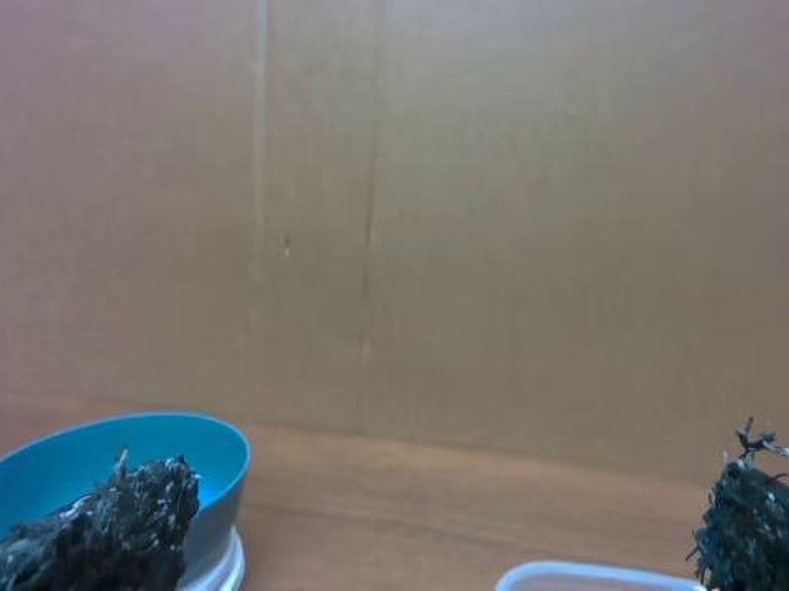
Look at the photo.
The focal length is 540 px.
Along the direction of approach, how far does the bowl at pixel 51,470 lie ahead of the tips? 22.9 cm
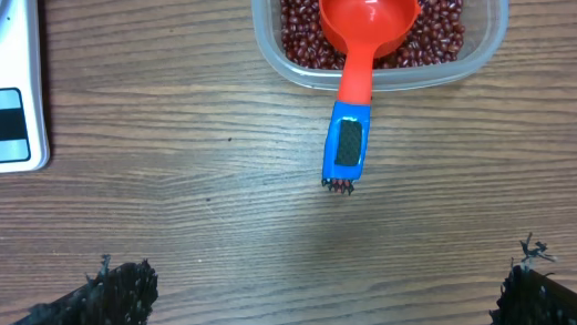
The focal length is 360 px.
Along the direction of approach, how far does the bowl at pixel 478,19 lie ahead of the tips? 18.7 cm
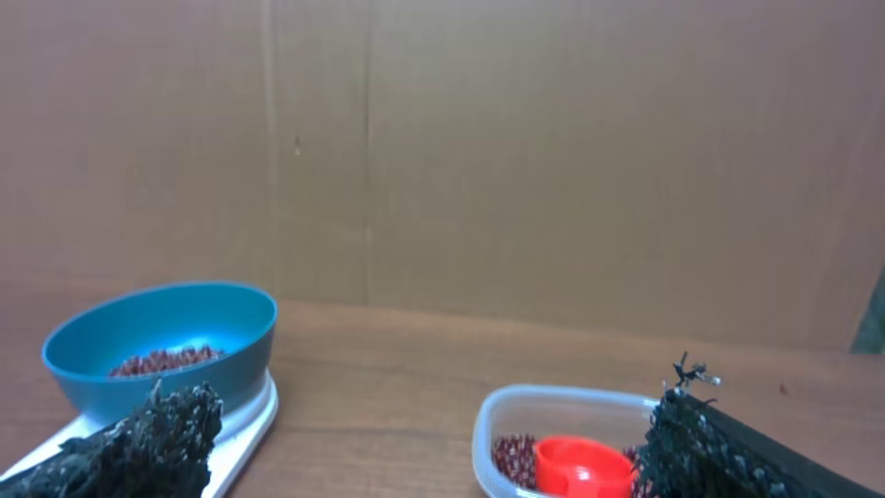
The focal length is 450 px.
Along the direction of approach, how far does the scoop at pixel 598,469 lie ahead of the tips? 15.0 cm
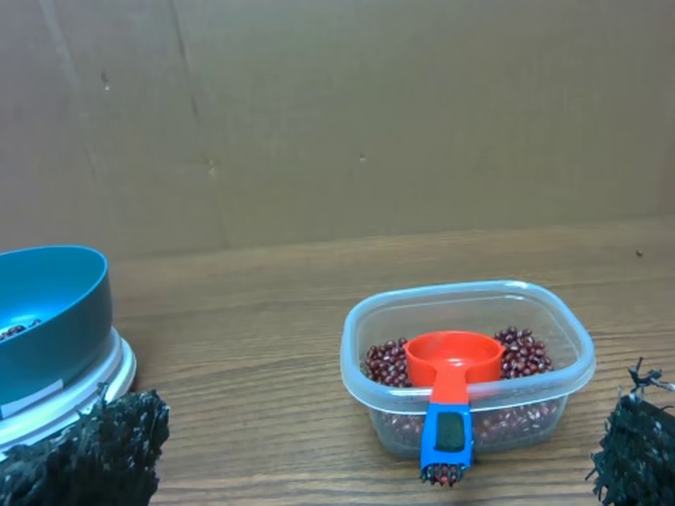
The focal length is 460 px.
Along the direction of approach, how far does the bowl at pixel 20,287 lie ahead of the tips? 27.2 cm
